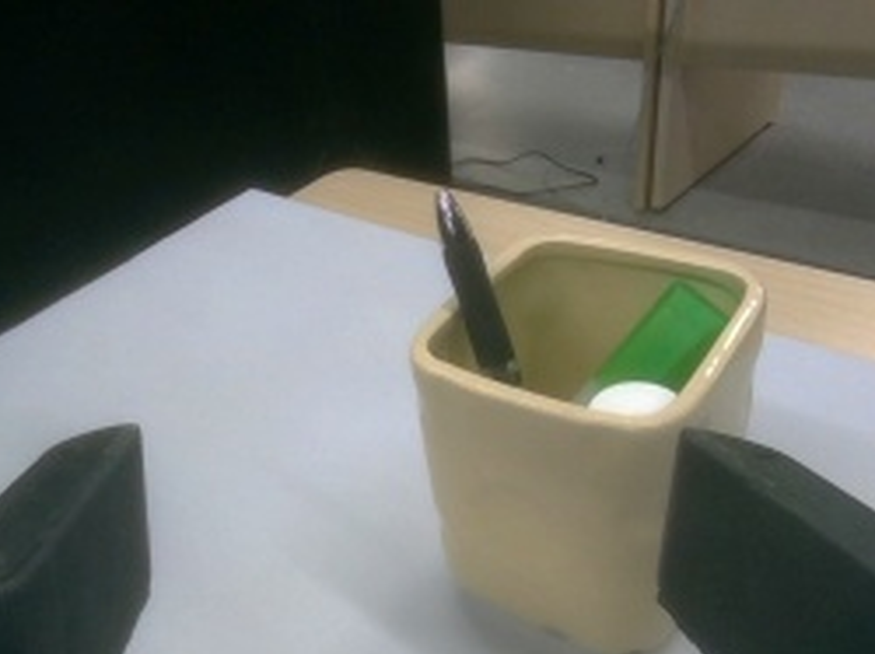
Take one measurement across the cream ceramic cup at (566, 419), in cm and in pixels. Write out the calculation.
Physical span: about 12.4 cm
Opposite edges: (500, 602), (626, 254)
Span in the image = sqrt((626 - 500)^2 + (602 - 254)^2) = 370 px
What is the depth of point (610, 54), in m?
1.593
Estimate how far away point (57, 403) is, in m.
0.437
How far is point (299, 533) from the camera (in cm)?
32.6
